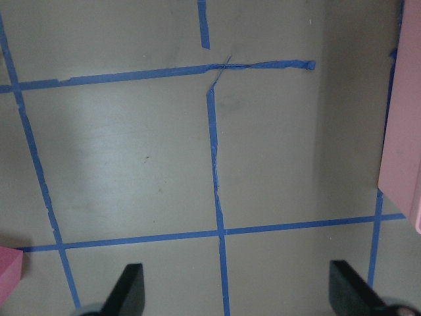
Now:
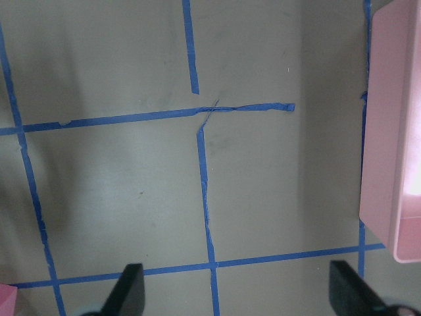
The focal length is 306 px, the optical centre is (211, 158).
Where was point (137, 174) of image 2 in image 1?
[143, 137]
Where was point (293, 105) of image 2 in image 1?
[314, 62]
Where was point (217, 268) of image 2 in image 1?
[226, 236]
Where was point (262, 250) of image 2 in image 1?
[273, 218]
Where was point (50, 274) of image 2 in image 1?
[56, 238]
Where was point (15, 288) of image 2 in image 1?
[21, 252]
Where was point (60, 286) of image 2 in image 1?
[66, 250]
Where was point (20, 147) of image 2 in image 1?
[18, 106]
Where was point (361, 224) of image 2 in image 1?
[379, 193]
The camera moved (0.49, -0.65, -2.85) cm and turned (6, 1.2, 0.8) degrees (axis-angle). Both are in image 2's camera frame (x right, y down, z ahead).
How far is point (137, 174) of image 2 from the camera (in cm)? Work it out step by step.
In image 1: (143, 137)
Lens distortion: small
Corrected for the turn = (143, 137) rotated by (-6, -1.2, -0.8) degrees = (136, 170)
Disparity in y = 170 - 174 = -4 px, too small to triangulate
Estimated depth ≈ 43.6 cm
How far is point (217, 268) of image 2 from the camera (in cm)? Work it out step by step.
In image 1: (226, 236)
Lens distortion: small
Corrected for the turn = (226, 236) rotated by (-6, -1.2, -0.8) degrees = (221, 271)
Disparity in x = 221 - 217 = 4 px, too small to triangulate
Estimated depth ≈ 47.6 cm
